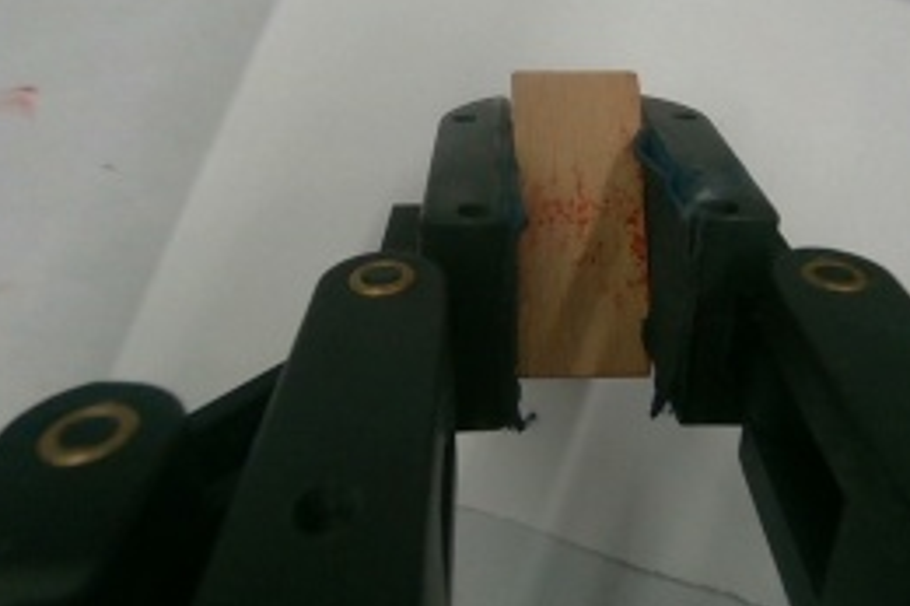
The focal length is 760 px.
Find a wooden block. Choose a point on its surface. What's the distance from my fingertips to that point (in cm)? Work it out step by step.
Where the fingertips would meet: pixel (562, 181), depth ≈ 10.8 cm
Wooden block: pixel (575, 110), depth ≈ 10.1 cm
Ahead = object depth - fingertip depth = 10.1 - 10.8 = -0.7 cm
Right of the fingertips ≈ 0.1 cm
Down from the fingertips ≈ -0.9 cm
Total distance = √(ahead² + right² + down²) = √((-0.7)² + 0.1² + (-0.9)²) = 1.1 cm
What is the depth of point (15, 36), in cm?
13.2
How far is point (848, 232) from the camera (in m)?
0.125
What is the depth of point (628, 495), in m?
0.114
